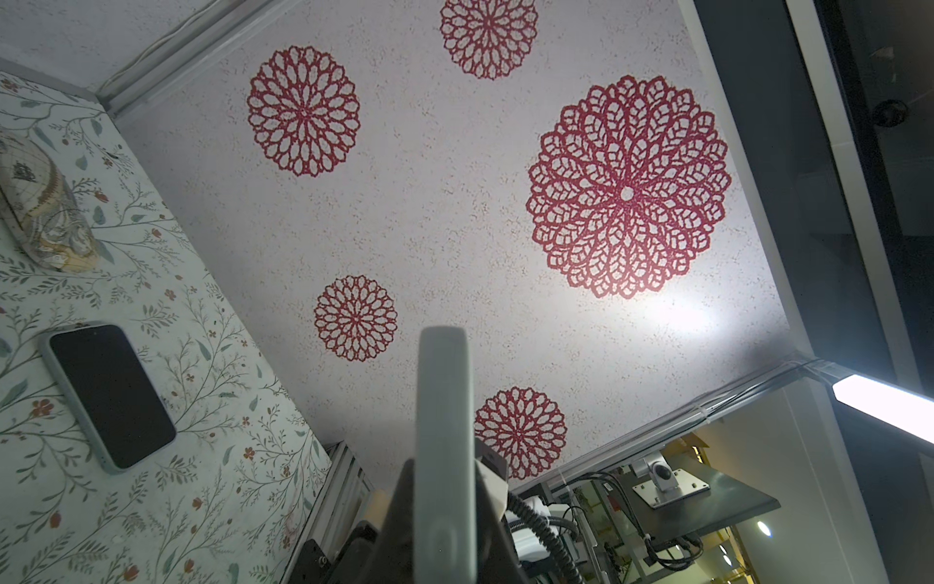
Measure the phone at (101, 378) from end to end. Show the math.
Real span: about 14.9 cm
Edges: (74, 328), (144, 458)
Span in pixels = sqrt((144 - 74)^2 + (458 - 328)^2) = 148 px
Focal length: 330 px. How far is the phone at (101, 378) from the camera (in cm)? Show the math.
Depth = focal length * real span / span in pixels = 330 * 14.9 / 148 = 33.2 cm
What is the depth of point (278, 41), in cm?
58.2
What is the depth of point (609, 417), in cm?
71.7
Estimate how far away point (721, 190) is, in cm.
64.5
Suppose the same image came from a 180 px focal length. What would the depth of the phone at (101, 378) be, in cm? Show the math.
Depth = focal length * real span / span in pixels = 180 * 14.9 / 148 = 18.1 cm
